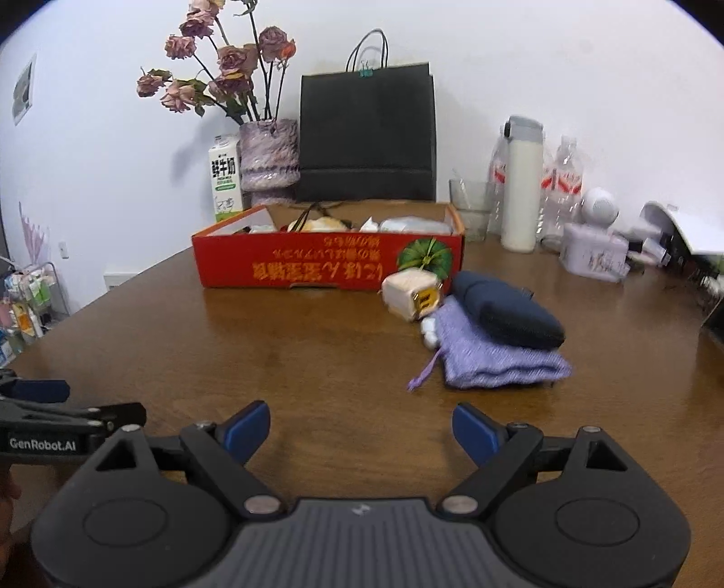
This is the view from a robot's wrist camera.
The cream cube at (410,294) appears at a camera distance of 29.6 centimeters.
The real-world distance between the lilac pouch at (498,358) and the red box at (328,263) is approximately 21.7 centimeters.
The distance between the lens and the navy case at (507,310) is 21.4 centimeters.
The Euclidean distance from the brown table at (317,362) to the navy case at (507,310) measures 14.6 centimeters.
Looking at the lilac pouch at (498,358) and the red box at (328,263), what sits nearer the lens is the lilac pouch.
In this photo, of the spot at (432,453) and the brown table at (317,362), the more distant one is the brown table at (317,362).
A straight line from the spot at (554,312) to the cream cube at (410,294) would be 16.9 centimeters long.
A straight line from the spot at (432,453) to the spot at (316,64) would be 75.7 centimeters long.
